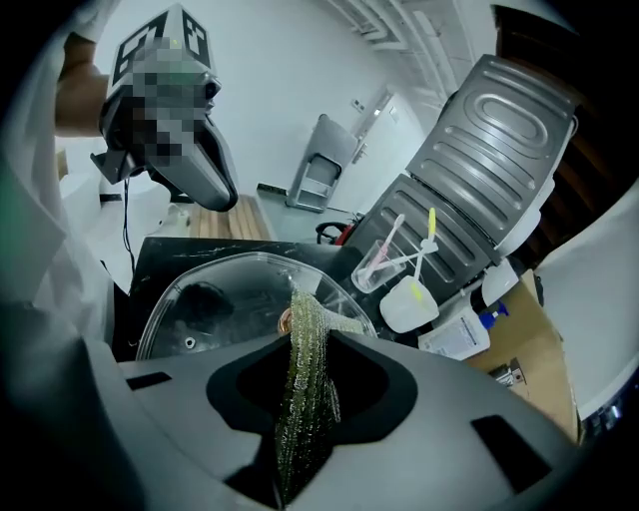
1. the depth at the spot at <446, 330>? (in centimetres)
23.7
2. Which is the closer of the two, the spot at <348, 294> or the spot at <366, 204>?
spot at <348, 294>
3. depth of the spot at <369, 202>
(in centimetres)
282.5
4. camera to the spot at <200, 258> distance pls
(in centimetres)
18.3
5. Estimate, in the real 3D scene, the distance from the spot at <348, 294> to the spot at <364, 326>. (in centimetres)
6.5
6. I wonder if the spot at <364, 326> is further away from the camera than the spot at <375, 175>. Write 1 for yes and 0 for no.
0
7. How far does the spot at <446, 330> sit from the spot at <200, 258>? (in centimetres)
46.3
